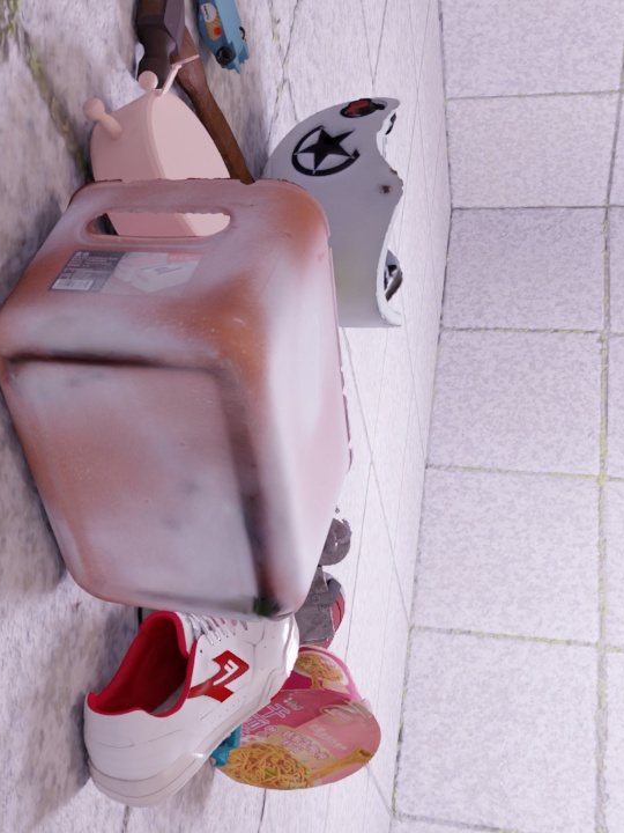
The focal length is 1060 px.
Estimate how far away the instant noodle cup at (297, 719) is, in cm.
110.9
